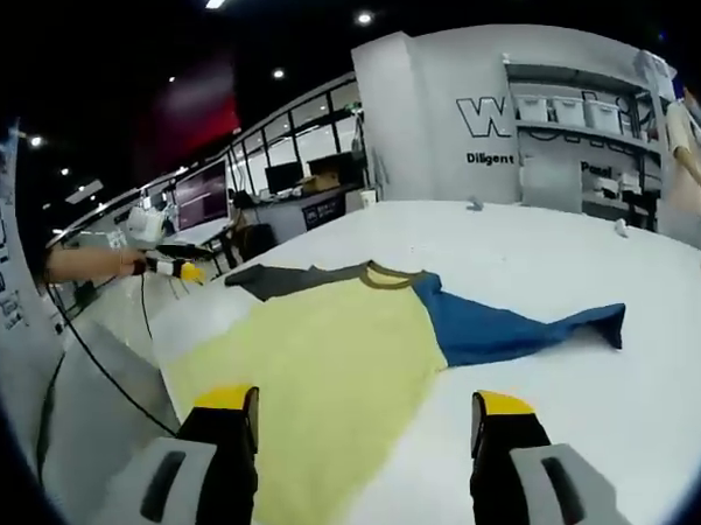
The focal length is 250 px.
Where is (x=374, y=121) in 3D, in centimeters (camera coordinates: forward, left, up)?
(250.4, -26.7, 162.7)

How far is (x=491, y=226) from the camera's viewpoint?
65.4 centimetres

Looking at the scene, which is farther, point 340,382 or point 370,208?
point 370,208

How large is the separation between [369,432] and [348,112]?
407.6cm

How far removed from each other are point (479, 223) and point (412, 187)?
2.08 m

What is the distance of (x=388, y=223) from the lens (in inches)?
33.27

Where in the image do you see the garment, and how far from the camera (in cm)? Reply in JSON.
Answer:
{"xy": [344, 349], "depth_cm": 31.1}

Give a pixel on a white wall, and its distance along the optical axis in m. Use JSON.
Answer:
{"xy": [437, 118], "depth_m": 2.285}

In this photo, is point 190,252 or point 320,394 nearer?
point 320,394

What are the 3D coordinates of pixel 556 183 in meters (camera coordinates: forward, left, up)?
(1.184, -1.397, 0.577)

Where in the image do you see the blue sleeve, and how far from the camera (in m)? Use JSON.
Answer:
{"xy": [506, 329], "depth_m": 0.259}

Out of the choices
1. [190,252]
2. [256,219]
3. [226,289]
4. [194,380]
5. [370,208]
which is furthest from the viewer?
[256,219]

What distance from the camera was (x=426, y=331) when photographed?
30.9 centimetres

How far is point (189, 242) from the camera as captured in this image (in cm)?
70.7

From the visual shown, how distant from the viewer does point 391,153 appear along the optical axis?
2.57 meters

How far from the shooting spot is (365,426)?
0.20 m

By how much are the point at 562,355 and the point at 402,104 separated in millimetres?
2766

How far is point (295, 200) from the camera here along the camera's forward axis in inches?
93.24

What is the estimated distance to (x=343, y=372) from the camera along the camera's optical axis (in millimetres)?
273

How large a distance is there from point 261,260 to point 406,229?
18.32 inches

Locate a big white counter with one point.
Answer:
(577, 281)
